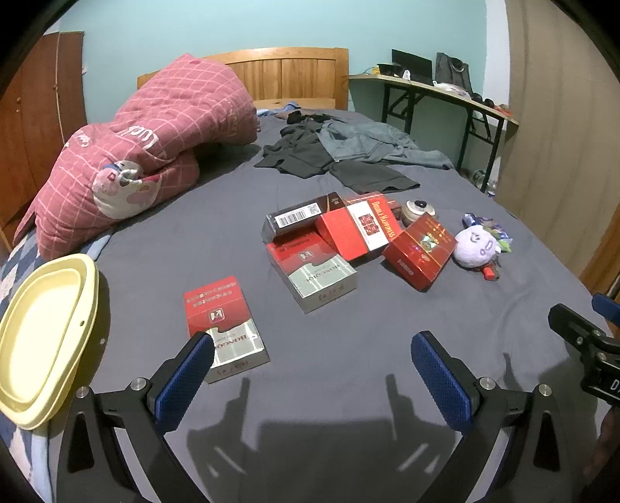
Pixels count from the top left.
1. How far away does the dark brown carton @ <298, 216> sit from the point where this was shot in centimeters? Digits only.
24.5
2. Estimate depth: point <338, 461>. In centimeters, please. Digits only.
11.6
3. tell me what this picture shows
a bed with a grey sheet, with several boxes, some clothes, a pink checked quilt and other small things lying on it, seen past a gripper's blue-padded fingers.
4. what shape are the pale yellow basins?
oval
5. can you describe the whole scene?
it's a bedroom with pale blue-green walls and a bed with a wooden headboard and a grey sheet. red and dark boxes, a small lilac plush, some dark clothes and a bunched-up pink quilt are on the bed, with pale yellow basins at the left. behind it there's a desk with a laptop and a bag on it, and a brown wardrobe stands on the other side.
